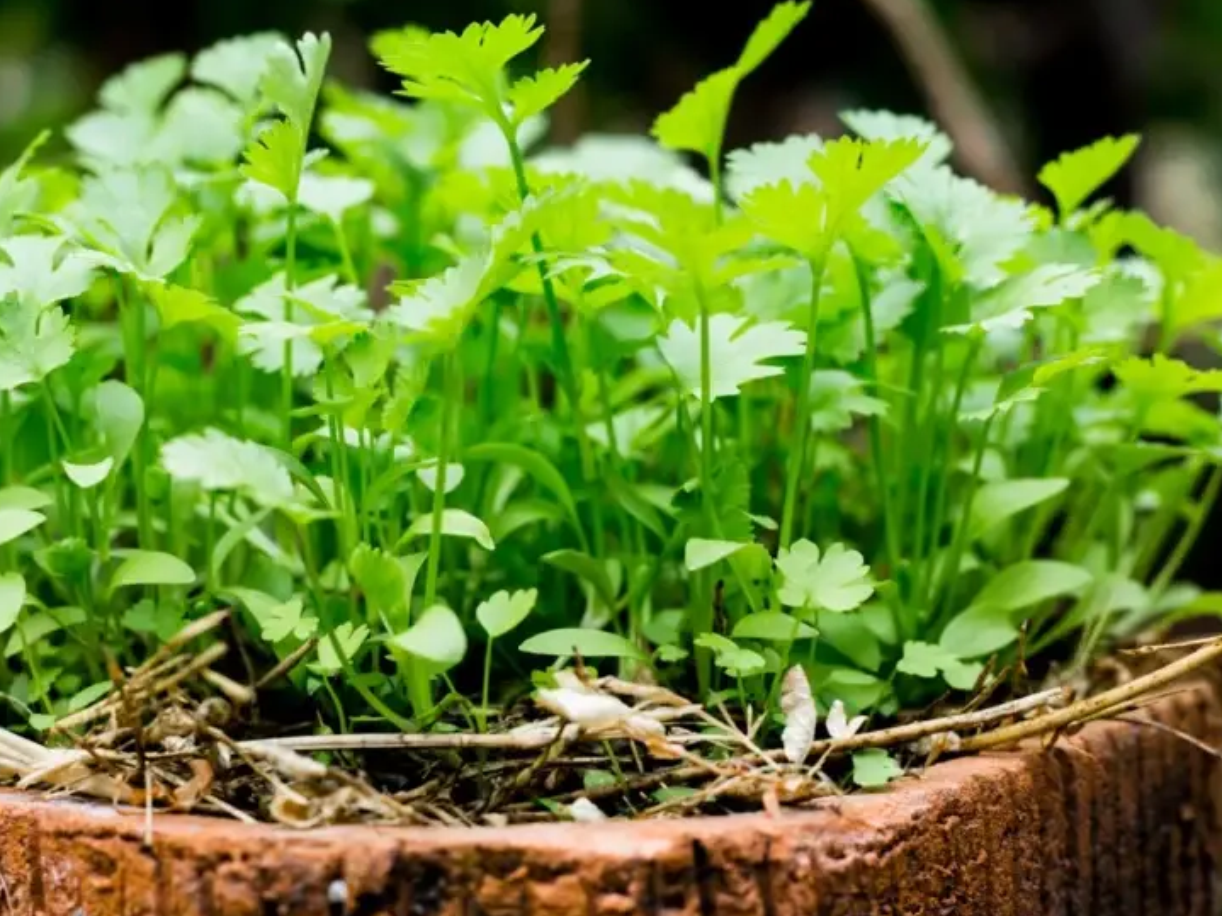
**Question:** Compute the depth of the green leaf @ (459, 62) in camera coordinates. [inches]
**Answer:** 11.5 inches

